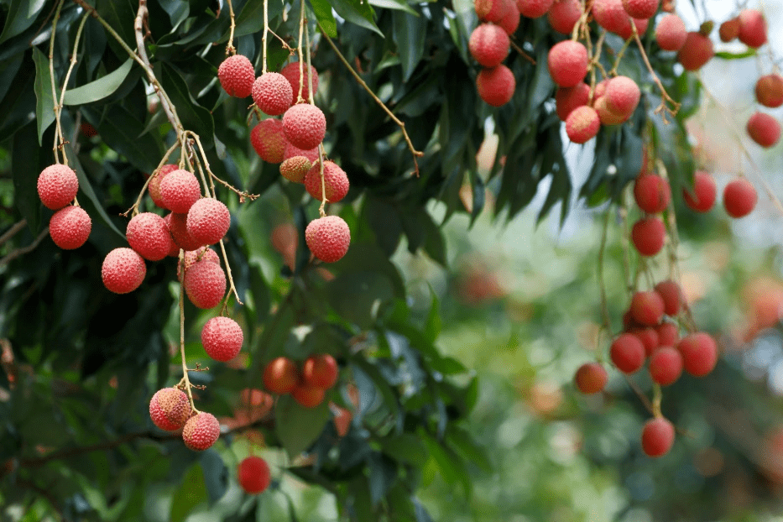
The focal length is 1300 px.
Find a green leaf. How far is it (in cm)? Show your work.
Location: (98, 86)
Opposite edges: (65, 104), (133, 65)
Apparent size = sqrt((133 - 65)^2 + (104 - 65)^2) = 78 px
True size ≈ 5.9 cm
Depth = focal length * true size / apparent size = 1300 * 5.9 / 78 = 98.3 cm
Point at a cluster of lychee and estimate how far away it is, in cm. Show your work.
Location: (293, 142)
Opposite edges: (244, 56), (345, 253)
Apparent size = sqrt((345 - 244)^2 + (253 - 56)^2) = 221 px
True size ≈ 15.7 cm
Depth = focal length * true size / apparent size = 1300 * 15.7 / 221 = 92.4 cm
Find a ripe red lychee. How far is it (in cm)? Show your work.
Location: (149, 236)
Opposite edges: (133, 216), (164, 257)
Apparent size = sqrt((164 - 133)^2 + (257 - 216)^2) = 51 px
True size ≈ 3.5 cm
Depth = focal length * true size / apparent size = 1300 * 3.5 / 51 = 89.2 cm
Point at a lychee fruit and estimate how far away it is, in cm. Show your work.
Location: (205, 284)
Opposite edges: (203, 259), (206, 309)
Apparent size = sqrt((206 - 203)^2 + (309 - 259)^2) = 50 px
True size ≈ 3.4 cm
Depth = focal length * true size / apparent size = 1300 * 3.4 / 50 = 88.4 cm
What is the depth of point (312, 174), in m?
0.93
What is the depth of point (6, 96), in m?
1.07
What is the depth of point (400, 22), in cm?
115.3
